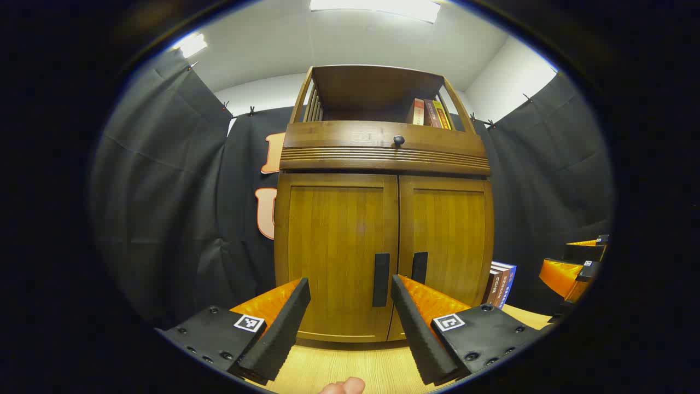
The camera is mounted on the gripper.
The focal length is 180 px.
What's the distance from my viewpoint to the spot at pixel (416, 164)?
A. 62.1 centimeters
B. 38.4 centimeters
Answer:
B
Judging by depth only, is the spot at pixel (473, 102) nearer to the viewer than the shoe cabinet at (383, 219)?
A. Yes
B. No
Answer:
B
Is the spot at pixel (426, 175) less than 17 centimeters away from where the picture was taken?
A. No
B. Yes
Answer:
A
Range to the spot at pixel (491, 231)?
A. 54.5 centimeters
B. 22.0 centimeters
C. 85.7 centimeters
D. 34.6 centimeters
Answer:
D
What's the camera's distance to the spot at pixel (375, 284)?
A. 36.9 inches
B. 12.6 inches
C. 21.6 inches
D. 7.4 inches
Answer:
B
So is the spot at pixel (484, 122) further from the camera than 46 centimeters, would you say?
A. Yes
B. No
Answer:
A
